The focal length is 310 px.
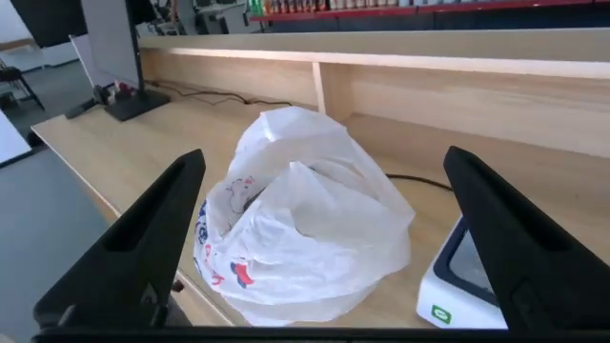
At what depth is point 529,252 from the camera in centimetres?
7.7

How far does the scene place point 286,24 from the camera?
252.9 centimetres

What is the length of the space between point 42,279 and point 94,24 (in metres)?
1.50

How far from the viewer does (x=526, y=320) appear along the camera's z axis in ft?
0.25

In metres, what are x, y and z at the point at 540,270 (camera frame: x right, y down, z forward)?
(0.055, 0.023, 0.073)

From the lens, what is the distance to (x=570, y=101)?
48.2 centimetres

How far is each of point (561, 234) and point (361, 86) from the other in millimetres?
662

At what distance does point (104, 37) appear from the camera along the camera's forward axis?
3.341 ft

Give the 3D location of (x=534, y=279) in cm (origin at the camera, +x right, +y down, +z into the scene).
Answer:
(5.5, 2.6, 7.5)

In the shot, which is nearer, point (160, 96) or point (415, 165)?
point (415, 165)

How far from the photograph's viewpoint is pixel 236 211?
14.15 inches

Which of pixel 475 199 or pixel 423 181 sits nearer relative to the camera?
pixel 475 199

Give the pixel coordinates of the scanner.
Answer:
[467, 276]

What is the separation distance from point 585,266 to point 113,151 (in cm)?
91.8

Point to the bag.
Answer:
(305,219)

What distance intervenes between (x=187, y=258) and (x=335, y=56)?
1.340ft

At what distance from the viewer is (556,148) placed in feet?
1.73

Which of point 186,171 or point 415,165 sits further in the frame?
point 415,165

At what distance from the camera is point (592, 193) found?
43.5 cm
